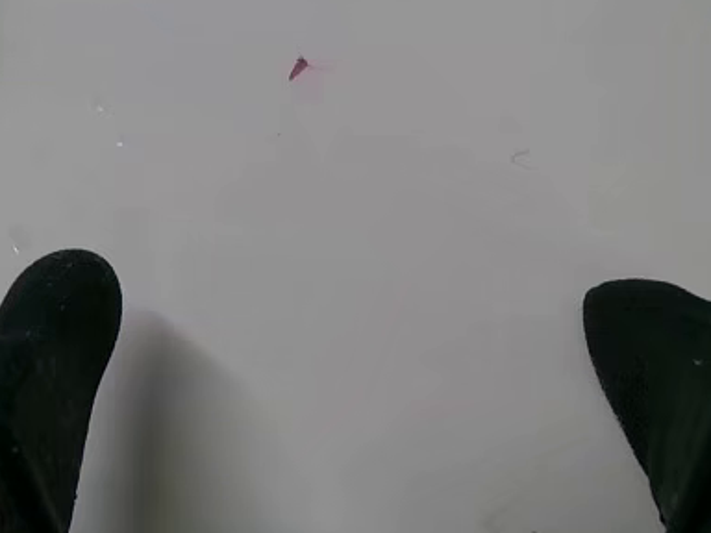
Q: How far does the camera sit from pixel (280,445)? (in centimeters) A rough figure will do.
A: 11 cm.
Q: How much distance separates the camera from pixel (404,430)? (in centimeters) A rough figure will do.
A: 11 cm.
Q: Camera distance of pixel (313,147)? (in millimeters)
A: 139 mm.
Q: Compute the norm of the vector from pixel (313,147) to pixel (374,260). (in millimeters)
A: 30 mm.
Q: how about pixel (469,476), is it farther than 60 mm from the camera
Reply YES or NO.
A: YES.
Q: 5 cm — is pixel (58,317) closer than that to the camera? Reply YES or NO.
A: NO.
